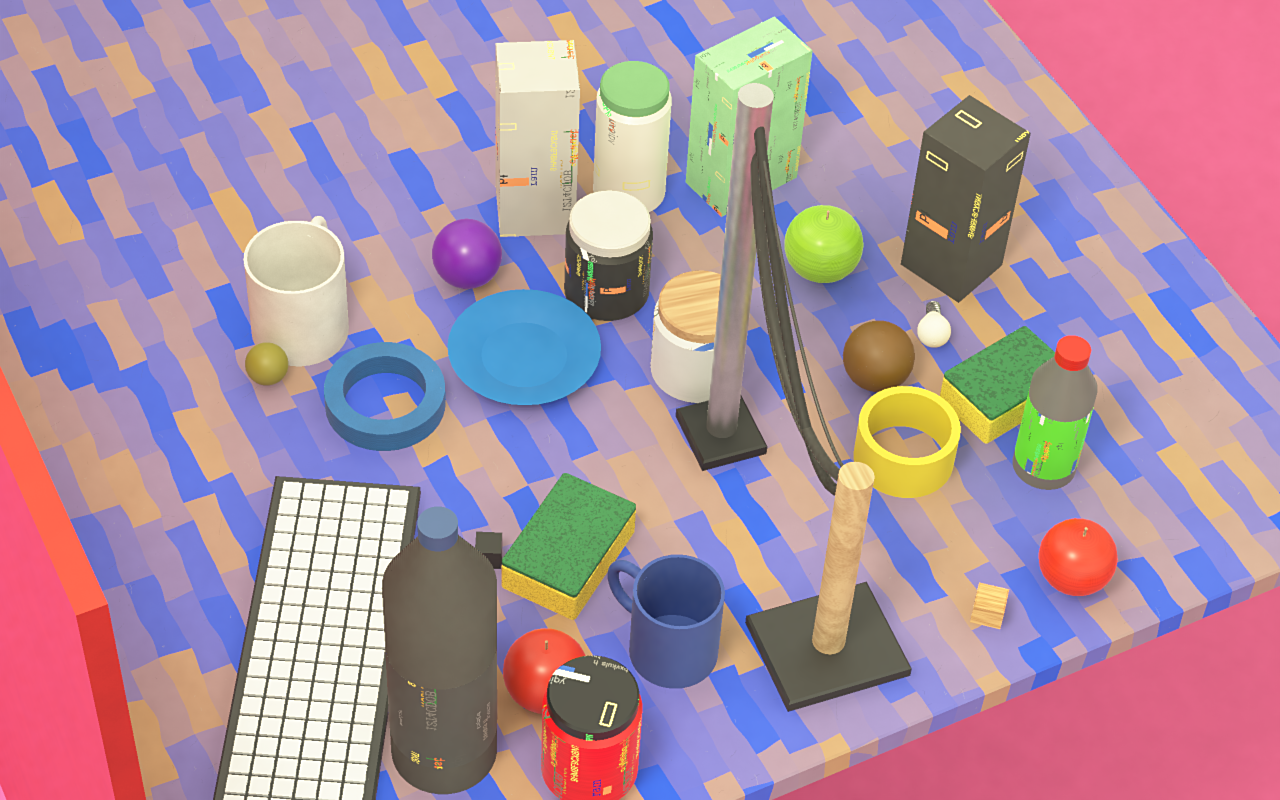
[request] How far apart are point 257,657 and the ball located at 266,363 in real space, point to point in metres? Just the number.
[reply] 0.31
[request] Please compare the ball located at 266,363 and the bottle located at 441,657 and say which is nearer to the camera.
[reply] bottle
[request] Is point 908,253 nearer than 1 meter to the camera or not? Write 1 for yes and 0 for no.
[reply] 0
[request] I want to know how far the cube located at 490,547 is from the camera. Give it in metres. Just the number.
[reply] 2.29
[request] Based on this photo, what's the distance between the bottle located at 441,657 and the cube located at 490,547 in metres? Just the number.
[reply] 0.30
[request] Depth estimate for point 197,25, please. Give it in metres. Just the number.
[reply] 2.74
